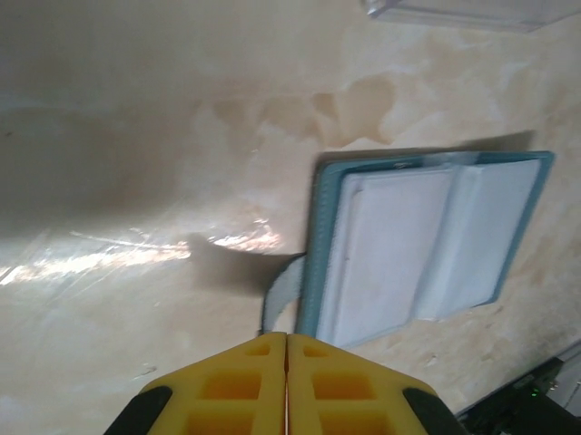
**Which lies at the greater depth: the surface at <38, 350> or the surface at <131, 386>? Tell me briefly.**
The surface at <131, 386>, by depth.

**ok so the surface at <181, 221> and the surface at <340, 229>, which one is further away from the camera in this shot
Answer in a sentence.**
The surface at <340, 229>, it's more distant.

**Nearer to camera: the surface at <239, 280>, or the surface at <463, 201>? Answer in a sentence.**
The surface at <239, 280> is in front.

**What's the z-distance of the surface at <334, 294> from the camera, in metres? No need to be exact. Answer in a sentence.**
I'd estimate 0.16 m.

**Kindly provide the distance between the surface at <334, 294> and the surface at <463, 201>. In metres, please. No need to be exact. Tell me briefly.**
About 0.08 m, straight-line.

